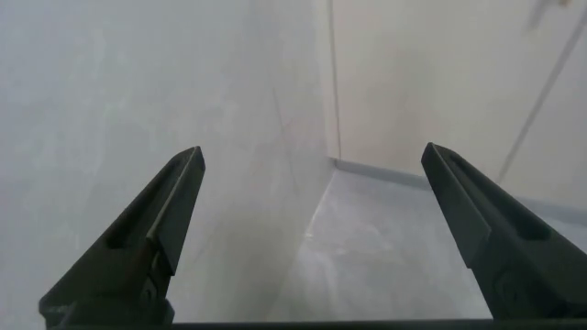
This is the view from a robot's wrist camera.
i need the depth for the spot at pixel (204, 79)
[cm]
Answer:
About 36.6 centimeters.
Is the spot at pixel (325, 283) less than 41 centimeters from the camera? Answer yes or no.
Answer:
No.
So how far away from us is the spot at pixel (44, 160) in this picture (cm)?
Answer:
About 23.6 centimeters.
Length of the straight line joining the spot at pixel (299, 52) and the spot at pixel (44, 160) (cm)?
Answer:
About 44.7 centimeters.
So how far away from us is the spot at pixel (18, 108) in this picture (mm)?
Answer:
About 216 millimeters.
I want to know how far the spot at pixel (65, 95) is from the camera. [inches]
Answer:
About 9.3 inches.
